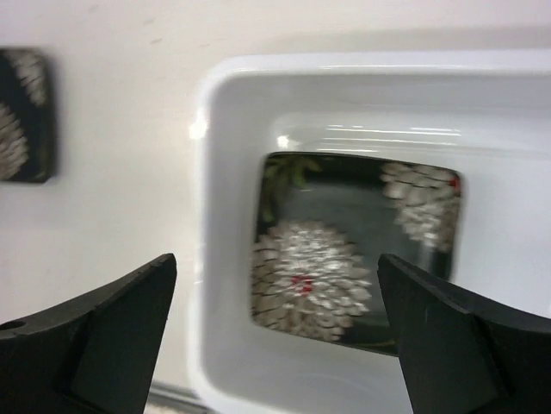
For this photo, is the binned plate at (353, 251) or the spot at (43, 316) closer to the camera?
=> The spot at (43, 316), I think.
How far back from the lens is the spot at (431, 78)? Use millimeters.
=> Roughly 240 millimeters.
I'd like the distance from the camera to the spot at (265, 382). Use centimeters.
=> Approximately 33.0 centimeters.
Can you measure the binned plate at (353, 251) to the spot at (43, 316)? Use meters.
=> Approximately 0.286 meters.
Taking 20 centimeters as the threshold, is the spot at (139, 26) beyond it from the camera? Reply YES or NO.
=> YES
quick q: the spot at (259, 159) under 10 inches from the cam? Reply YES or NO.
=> NO
